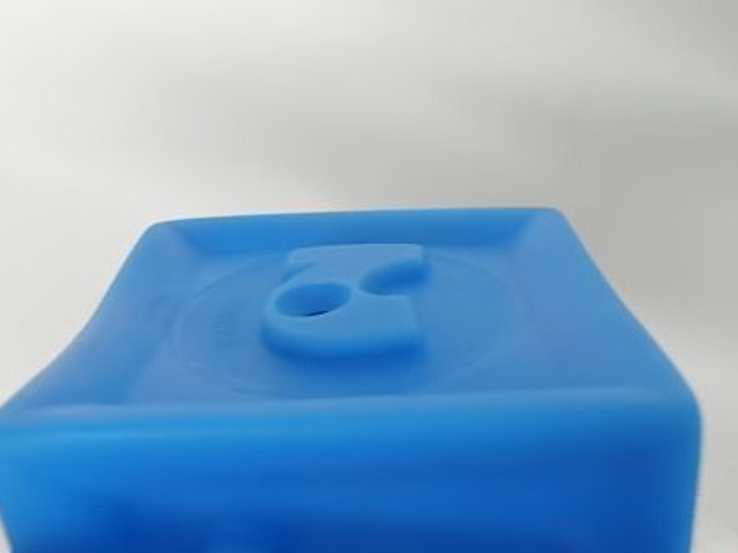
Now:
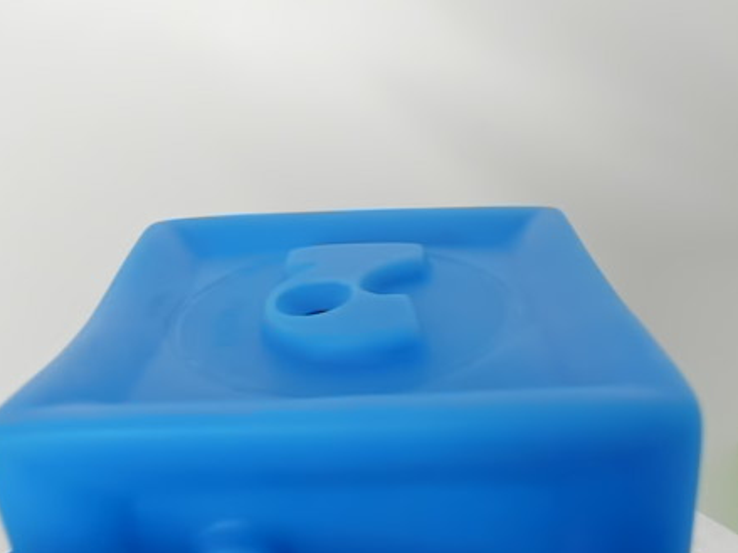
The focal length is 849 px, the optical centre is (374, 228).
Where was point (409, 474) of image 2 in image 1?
moved
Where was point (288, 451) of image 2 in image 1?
moved
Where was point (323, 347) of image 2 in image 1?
moved
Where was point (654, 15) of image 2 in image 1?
out of view
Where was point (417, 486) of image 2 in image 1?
moved
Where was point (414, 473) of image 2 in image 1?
moved
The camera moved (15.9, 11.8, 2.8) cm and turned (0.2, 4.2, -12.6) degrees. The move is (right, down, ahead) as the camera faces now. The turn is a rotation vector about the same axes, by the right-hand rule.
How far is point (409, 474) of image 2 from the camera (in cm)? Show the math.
Same point in image 1: it moved, so can't triangulate
Estimated depth ≈ 7.0 cm
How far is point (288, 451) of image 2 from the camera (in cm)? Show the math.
Same point in image 1: it moved, so can't triangulate
Estimated depth ≈ 6.9 cm
